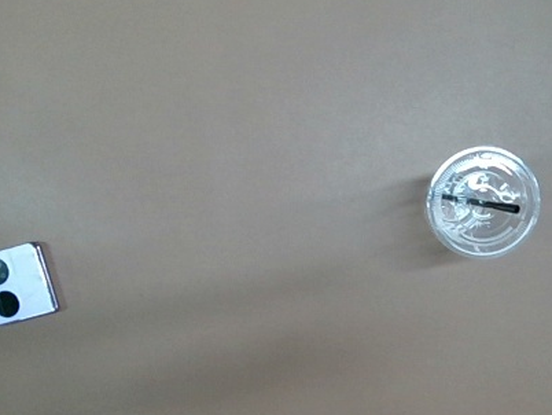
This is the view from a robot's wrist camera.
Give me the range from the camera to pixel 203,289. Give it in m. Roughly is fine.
0.63m
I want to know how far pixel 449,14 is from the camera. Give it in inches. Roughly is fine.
23in
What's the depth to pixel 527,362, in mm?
577mm
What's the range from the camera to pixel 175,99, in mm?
627mm
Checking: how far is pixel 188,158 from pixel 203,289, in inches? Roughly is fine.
6in
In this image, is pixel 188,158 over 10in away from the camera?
Yes
